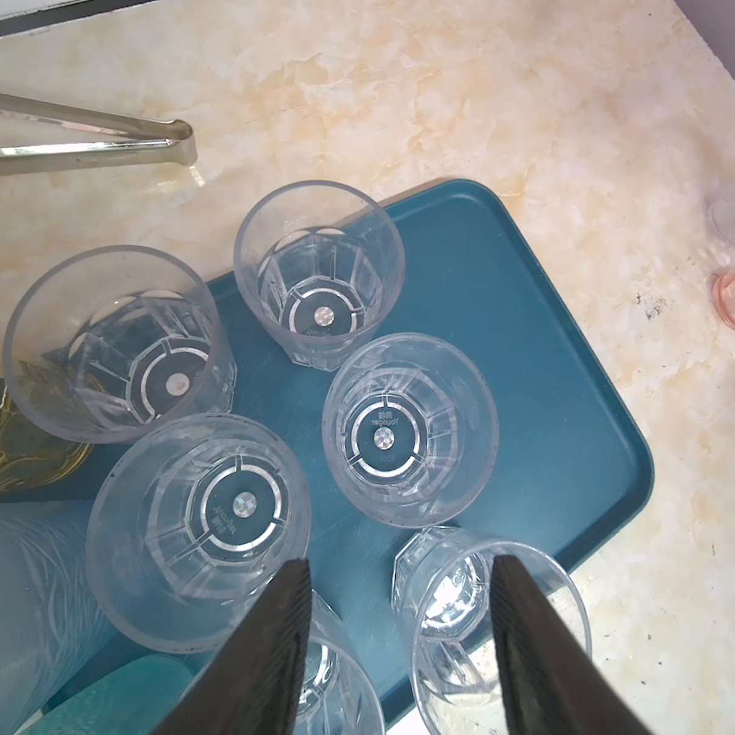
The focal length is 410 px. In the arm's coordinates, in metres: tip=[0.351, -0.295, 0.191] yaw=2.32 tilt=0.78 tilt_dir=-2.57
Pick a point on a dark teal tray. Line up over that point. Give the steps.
Dark teal tray: pixel (534, 357)
Spot straight below the gripper: (346, 524)
Error right in the image: about 0.137 m
Error up in the image: about 0.108 m
Image right, in the arm's axes = (cos(yaw), sin(yaw)) = (cos(2.32), sin(2.32)) = (-0.681, 0.732)
Image up, in the arm's axes = (-sin(yaw), cos(yaw)) = (-0.732, -0.681)
Move = error right * image right + error up * image up = 0.137 * (-0.681, 0.732) + 0.108 * (-0.732, -0.681) = (-0.172, 0.027) m
Goal = tip + move = (0.351, -0.295) + (-0.172, 0.027) = (0.179, -0.268) m
Length of the move = sqrt((-0.172)^2 + 0.027^2) = 0.174 m
Lined up to begin with (within 0.02 m)? 0.174 >= 0.02, so no
